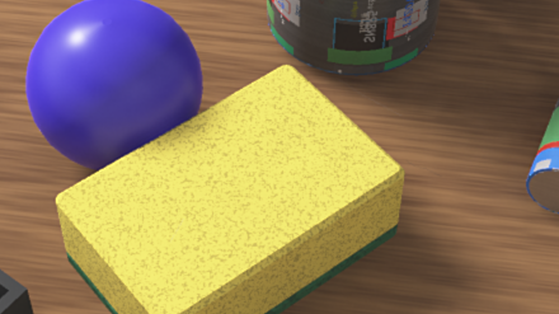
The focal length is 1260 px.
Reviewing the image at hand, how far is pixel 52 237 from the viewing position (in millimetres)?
474

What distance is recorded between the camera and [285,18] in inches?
20.35

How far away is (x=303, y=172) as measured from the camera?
17.55 inches

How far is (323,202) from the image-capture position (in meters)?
0.437

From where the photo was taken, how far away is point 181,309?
16.12 inches

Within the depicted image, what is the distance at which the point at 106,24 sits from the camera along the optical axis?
45.1 centimetres

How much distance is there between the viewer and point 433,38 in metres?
0.542

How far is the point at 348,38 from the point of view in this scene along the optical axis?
50.6cm
